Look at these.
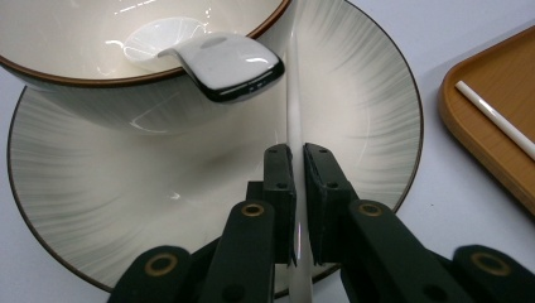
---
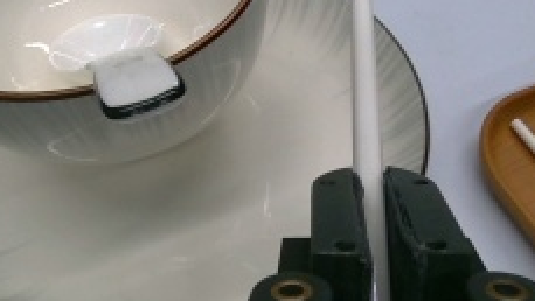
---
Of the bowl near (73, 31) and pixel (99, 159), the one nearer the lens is pixel (99, 159).
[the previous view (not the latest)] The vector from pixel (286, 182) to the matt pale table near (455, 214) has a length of 9.9 cm.
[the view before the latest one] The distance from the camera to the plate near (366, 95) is 14.2 cm.
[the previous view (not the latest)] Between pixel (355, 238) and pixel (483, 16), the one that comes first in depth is pixel (355, 238).
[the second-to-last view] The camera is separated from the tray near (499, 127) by 14.5 cm.
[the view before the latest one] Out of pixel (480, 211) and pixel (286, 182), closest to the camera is pixel (286, 182).
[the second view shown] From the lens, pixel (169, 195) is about 18.8 cm away.
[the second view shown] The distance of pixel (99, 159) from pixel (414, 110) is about 10.5 cm.
